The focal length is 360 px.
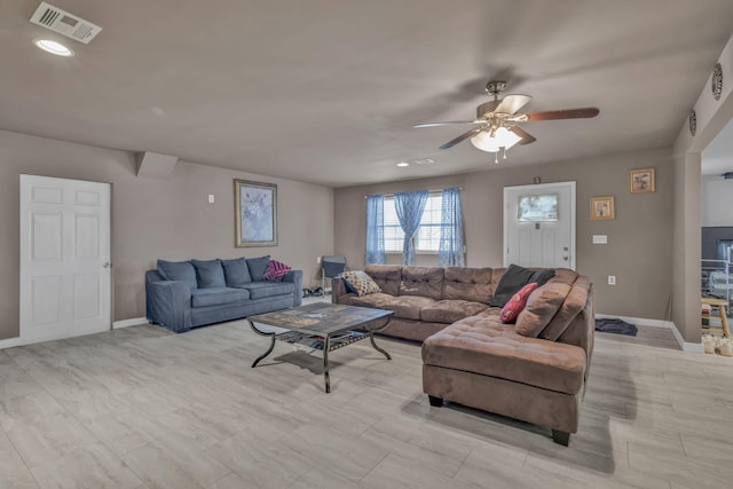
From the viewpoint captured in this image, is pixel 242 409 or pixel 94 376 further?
pixel 94 376

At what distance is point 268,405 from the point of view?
258 centimetres

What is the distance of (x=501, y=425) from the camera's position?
7.61 ft

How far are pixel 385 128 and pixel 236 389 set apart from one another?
9.51 ft

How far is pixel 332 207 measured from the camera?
835 centimetres

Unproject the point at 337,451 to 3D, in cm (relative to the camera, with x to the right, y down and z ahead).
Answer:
(-16, 116, 204)

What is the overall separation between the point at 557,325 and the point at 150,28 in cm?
317

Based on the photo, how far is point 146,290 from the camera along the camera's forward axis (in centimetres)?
507

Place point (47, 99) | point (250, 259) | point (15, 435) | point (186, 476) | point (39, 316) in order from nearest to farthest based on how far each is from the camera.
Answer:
point (186, 476) → point (15, 435) → point (47, 99) → point (39, 316) → point (250, 259)

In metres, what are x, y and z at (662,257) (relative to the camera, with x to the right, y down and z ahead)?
(3.98, 0.17, 4.89)

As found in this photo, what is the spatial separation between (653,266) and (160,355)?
243 inches

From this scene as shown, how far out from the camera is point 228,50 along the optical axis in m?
2.33

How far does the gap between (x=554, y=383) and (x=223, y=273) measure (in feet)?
16.2

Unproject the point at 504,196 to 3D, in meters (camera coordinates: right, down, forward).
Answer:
(2.32, -0.81, 6.10)

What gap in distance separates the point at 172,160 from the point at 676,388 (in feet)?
20.1

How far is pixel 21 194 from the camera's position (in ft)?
13.3

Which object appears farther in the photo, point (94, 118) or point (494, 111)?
point (94, 118)

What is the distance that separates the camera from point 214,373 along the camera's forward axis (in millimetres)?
3191

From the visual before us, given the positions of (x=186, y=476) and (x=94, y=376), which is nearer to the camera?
(x=186, y=476)

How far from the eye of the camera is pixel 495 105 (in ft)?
8.83

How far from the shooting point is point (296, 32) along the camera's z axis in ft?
6.98

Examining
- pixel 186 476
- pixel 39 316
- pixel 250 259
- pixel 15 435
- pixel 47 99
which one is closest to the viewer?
pixel 186 476

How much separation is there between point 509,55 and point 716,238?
732 cm
